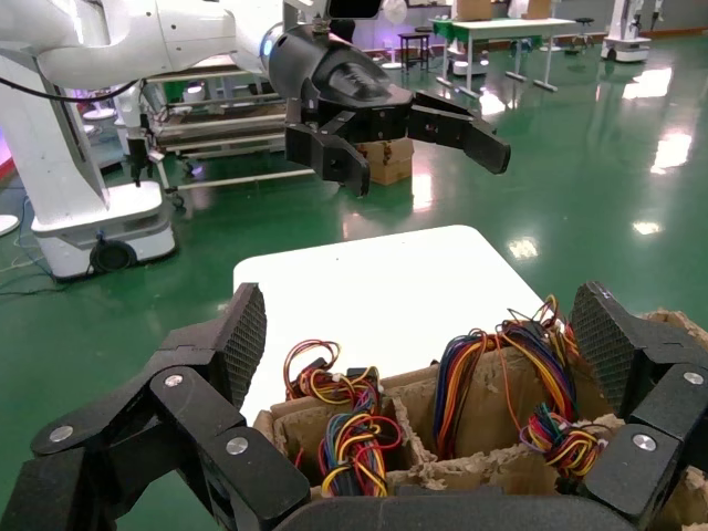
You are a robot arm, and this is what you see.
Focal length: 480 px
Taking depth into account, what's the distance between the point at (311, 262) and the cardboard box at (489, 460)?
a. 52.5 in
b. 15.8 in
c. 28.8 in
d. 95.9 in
c

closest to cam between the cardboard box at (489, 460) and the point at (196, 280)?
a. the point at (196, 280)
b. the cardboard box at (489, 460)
b

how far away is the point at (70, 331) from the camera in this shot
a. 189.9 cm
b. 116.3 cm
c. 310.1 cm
a

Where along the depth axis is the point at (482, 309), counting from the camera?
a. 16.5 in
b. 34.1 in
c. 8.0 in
b

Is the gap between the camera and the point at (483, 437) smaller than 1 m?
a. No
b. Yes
b

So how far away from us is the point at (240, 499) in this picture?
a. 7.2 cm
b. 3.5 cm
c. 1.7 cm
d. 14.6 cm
a

